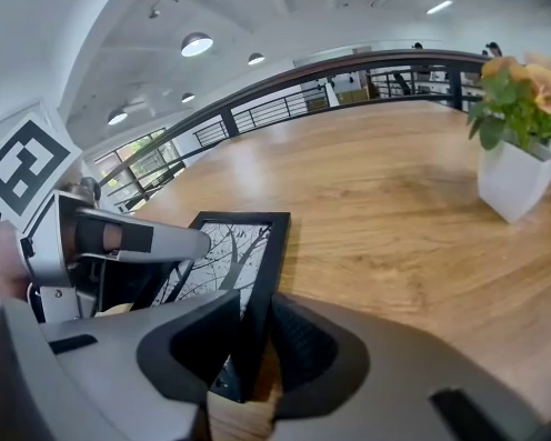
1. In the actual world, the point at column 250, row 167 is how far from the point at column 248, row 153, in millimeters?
~118 millimeters
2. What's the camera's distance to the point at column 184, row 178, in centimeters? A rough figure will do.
~47 centimeters
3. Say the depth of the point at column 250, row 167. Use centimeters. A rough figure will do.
~35 centimeters
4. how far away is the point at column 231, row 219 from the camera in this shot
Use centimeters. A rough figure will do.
~16 centimeters
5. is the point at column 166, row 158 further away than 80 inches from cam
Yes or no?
Yes
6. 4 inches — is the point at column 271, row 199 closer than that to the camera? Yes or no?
No
